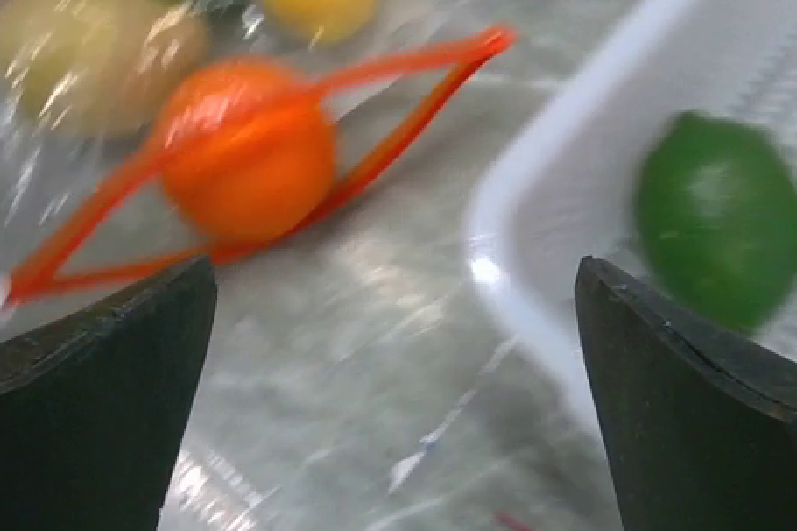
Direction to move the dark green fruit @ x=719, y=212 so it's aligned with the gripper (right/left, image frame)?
Left.
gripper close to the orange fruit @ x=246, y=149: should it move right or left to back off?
Right.
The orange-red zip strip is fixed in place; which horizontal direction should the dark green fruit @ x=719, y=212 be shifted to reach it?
Left.
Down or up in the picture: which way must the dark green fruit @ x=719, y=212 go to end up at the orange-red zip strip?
Up.
